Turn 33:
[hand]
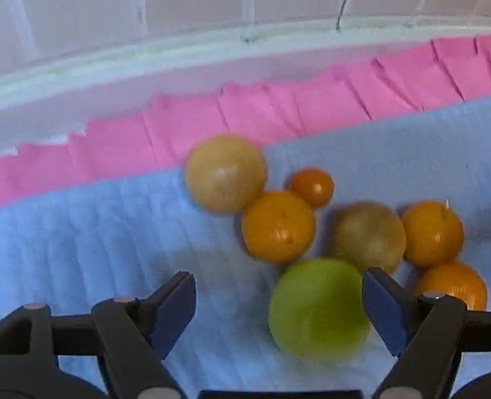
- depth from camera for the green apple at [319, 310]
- The green apple at [319, 310] sits about 16.8 cm away.
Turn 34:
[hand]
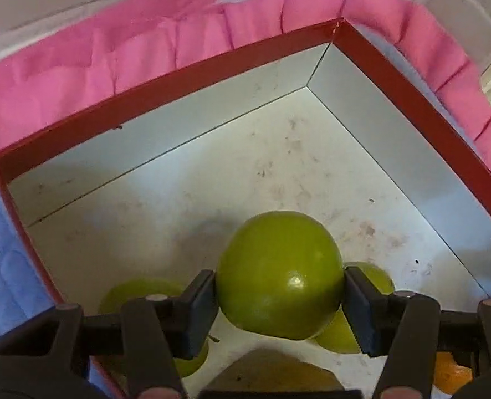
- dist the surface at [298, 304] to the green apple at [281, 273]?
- Straight line: 1.1 cm.
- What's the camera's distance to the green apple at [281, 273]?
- 12.7 cm from the camera.
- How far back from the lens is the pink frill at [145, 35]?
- It's 23.6 cm away.
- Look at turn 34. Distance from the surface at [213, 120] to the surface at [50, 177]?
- About 10.4 cm.
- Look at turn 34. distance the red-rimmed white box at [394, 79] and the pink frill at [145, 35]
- Close to 15.7 cm.
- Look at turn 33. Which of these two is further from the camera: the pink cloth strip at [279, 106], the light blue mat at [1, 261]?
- My answer is the pink cloth strip.
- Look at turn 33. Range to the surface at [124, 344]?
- Roughly 7.9 cm.
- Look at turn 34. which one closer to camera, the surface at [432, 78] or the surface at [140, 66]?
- That would be the surface at [140, 66].
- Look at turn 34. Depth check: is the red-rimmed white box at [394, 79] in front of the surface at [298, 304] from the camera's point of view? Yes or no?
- no
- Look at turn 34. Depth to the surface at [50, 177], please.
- The camera is 17.6 cm from the surface at [50, 177].
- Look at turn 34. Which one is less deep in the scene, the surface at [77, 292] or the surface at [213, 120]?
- Going with the surface at [77, 292].
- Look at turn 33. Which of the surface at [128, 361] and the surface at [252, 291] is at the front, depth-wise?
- It looks like the surface at [128, 361] is nearer.
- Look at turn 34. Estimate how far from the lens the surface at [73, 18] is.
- Depth: 23.3 cm.
